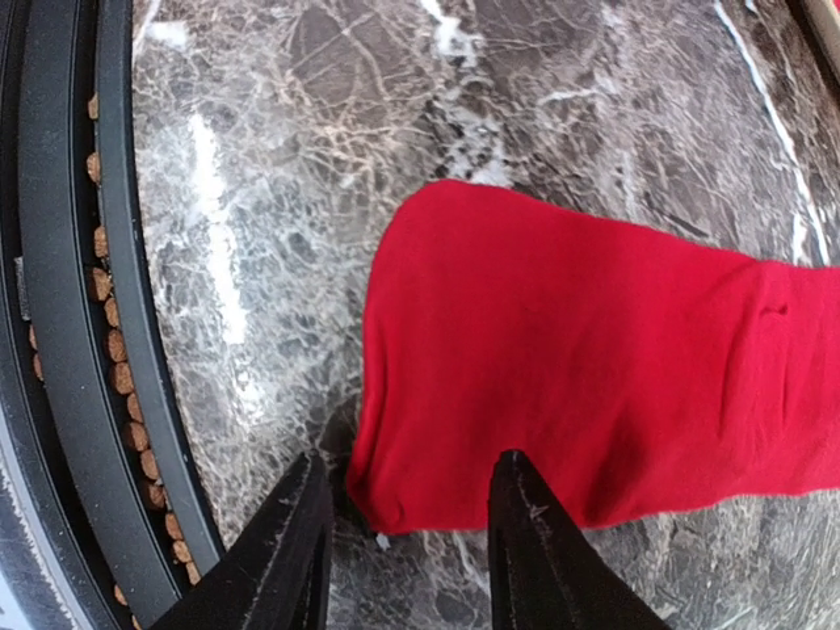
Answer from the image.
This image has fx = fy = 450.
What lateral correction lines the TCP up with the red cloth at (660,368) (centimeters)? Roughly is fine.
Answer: 6 right
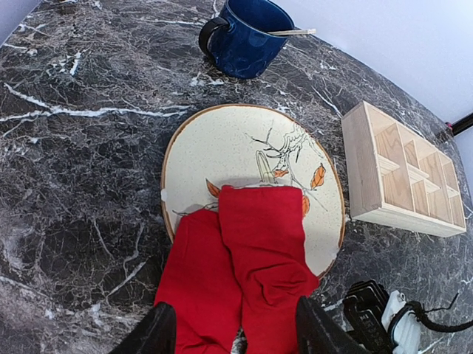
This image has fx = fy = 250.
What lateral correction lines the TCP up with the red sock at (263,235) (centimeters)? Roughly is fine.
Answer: 3 right
